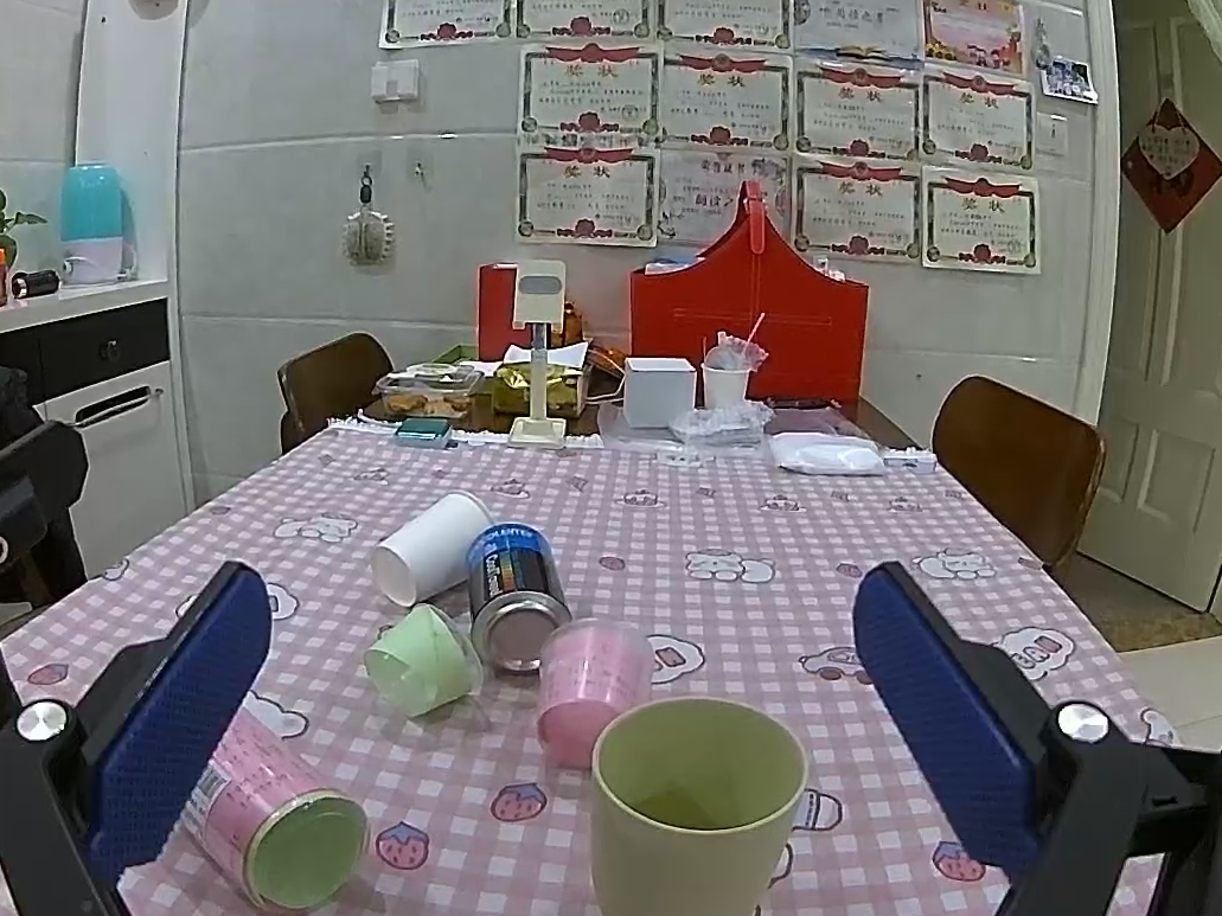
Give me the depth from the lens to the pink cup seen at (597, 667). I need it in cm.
37.4 cm
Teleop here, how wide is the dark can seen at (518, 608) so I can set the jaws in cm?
5.7 cm
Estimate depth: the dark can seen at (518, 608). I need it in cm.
43.6 cm
